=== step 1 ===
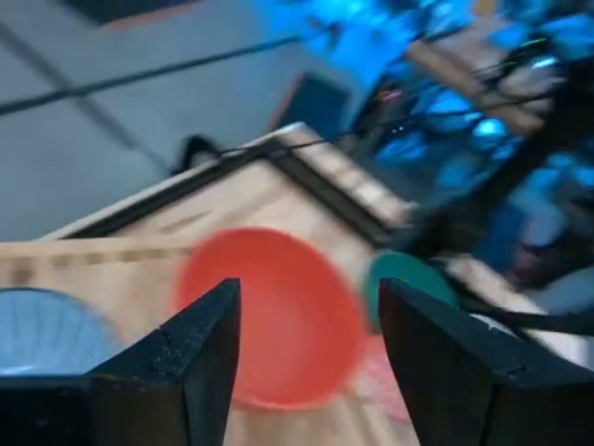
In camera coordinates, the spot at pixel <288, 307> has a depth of 362 mm.
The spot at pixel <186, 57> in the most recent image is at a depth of 2660 mm.
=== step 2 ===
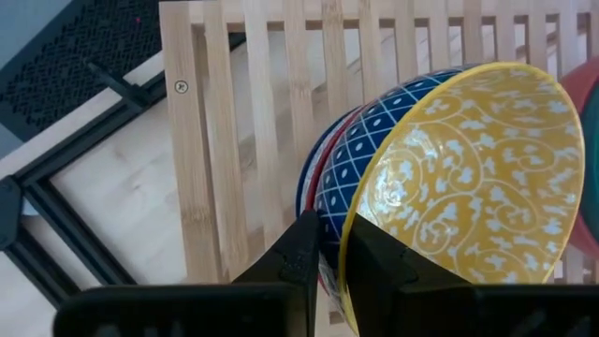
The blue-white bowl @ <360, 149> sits 91 mm from the camera.
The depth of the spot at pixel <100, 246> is 366 mm.
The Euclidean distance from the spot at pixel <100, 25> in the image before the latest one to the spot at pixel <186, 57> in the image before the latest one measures 564 mm.
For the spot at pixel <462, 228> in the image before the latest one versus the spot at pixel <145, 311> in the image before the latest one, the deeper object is the spot at pixel <462, 228> in the image before the latest one.
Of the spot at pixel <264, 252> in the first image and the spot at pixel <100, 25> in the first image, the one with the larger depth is the spot at pixel <100, 25> in the first image.
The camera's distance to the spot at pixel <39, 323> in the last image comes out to 353 mm.
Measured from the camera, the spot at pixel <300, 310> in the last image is 51 mm away.
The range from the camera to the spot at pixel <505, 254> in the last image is 137 mm.
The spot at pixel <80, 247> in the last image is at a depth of 357 mm.
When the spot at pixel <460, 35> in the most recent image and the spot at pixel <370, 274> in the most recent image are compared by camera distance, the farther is the spot at pixel <460, 35> in the most recent image.
